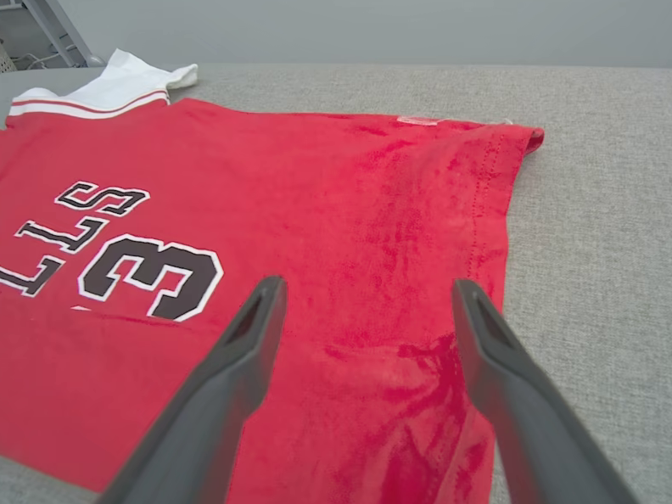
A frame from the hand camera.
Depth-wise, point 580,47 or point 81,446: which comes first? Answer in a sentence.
From the camera's viewpoint, the closer of point 580,47 and point 81,446 is point 81,446.

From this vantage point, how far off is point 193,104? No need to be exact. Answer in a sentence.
The picture puts point 193,104 at a depth of 31 centimetres.

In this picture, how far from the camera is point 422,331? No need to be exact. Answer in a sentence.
Point 422,331 appears at a camera distance of 17 centimetres.

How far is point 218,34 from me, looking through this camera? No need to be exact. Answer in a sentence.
Looking through the camera, point 218,34 is about 64 centimetres away.

